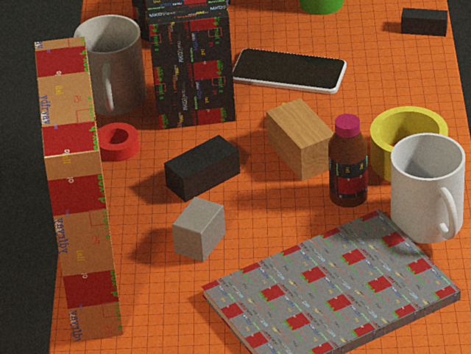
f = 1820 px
Find the distance between the mug located at 114,63 and the camera. [m] Just the number.
2.34

Estimate how far the bottle located at 347,163 lies from the box located at 191,62 in the physical scene. [m] Just the number.
0.26

In this picture, how far from the camera is the phone located at 289,71 (m)? Just the number.
2.43

Looking at this photo, what's the depth of the bottle located at 347,163 (m)? Just the number.
2.18

What is the depth value of the surface at 257,73 (m)? Just the number.
2.43

